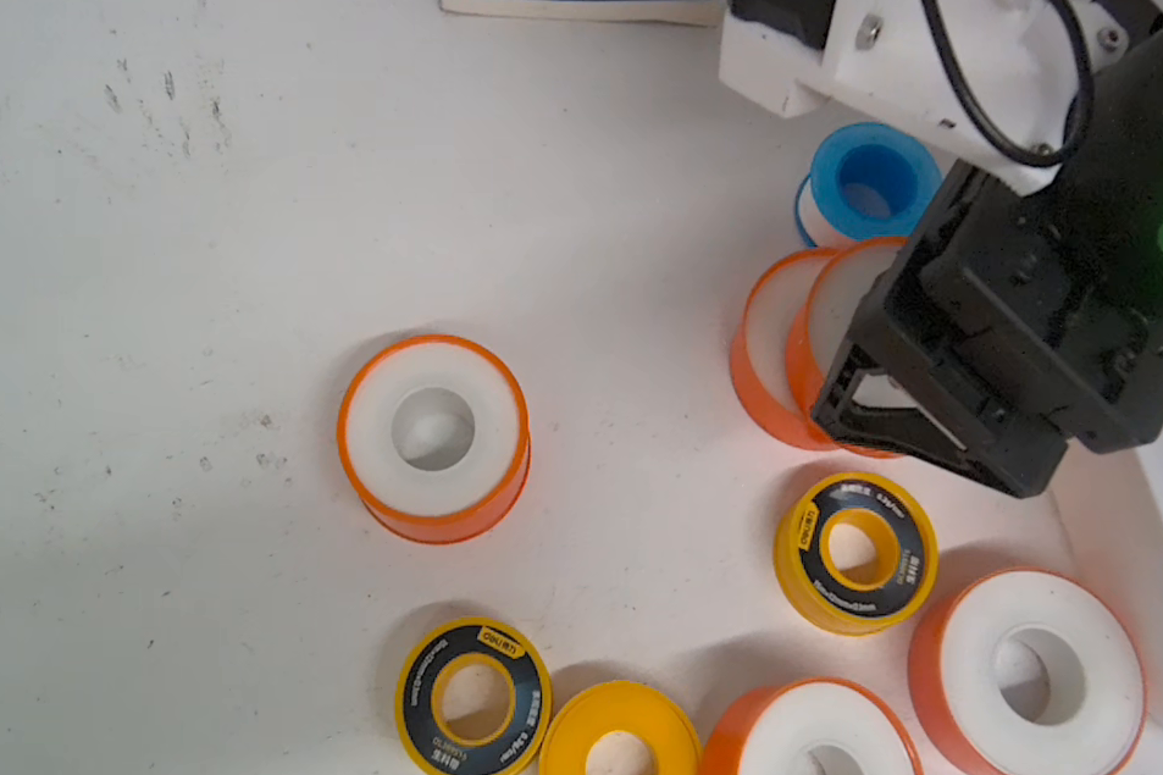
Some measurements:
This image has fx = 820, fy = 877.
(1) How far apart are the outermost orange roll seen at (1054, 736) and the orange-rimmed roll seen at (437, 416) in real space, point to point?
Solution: Approximately 24.3cm.
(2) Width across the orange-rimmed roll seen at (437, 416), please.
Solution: About 6.9cm.
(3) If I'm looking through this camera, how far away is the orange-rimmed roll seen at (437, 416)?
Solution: Depth: 32.4cm.
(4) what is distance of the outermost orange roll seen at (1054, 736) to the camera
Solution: Close to 27.4cm.
